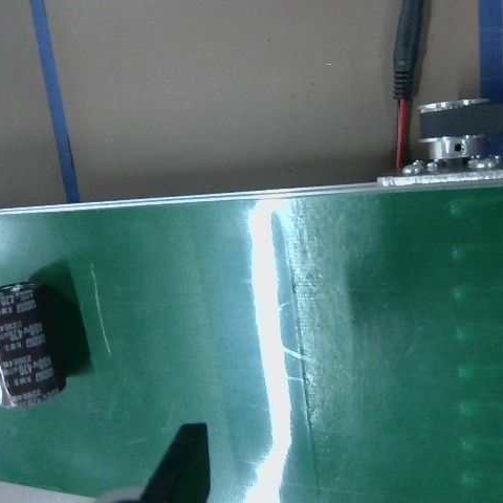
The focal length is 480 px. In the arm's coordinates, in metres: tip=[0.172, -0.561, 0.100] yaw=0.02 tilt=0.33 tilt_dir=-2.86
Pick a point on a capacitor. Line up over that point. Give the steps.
Capacitor: at (22, 356)
Going straight down, the gripper lands at: (374, 385)
Error right in the picture ~ -0.156 m
Error up in the picture ~ 0.003 m
Picture right, in the arm's axes = (cos(yaw), sin(yaw)) = (cos(0.02), sin(0.02)) = (1.000, 0.020)
Picture up, in the arm's axes = (-sin(yaw), cos(yaw)) = (-0.020, 1.000)
Move = error right * picture right + error up * picture up = -0.156 * (1.000, 0.020) + 0.003 * (-0.020, 1.000) = (-0.156, 0.000) m
New position = tip + move = (0.172, -0.561) + (-0.156, 0.000) = (0.016, -0.561) m
Distance to move = sqrt((-0.156)**2 + 0.000**2) = 0.156 m
Already lined up (within 0.02 m)? 0.156 >= 0.02, so no
